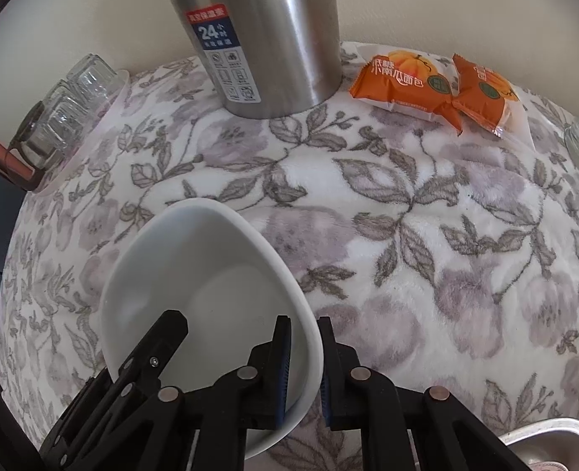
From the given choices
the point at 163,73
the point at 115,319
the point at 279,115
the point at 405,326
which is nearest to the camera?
the point at 115,319

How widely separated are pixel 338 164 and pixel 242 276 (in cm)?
10.0

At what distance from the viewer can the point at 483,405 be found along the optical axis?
10.4 centimetres

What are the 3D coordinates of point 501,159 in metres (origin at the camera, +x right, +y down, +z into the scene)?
(0.176, -0.068, 0.154)

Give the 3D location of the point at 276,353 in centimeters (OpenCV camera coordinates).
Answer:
(-0.5, 4.4, 9.0)

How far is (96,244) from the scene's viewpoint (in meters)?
0.209

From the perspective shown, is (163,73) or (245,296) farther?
(163,73)

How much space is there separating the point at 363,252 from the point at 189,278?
11.0 centimetres

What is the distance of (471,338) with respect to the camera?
124 mm

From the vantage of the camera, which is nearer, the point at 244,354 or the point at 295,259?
the point at 244,354

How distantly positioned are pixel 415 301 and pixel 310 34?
202mm

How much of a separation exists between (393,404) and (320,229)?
0.390ft

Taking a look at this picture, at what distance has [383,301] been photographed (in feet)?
0.473

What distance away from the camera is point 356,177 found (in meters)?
0.169

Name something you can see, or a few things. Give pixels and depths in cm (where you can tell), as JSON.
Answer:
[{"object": "tall silver jug", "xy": [262, 35], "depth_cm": 14.0}, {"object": "metal bowl", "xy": [554, 441]}]

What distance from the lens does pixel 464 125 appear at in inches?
6.72

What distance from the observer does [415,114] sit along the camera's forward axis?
18.0cm

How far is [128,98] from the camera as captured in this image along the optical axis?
308 mm
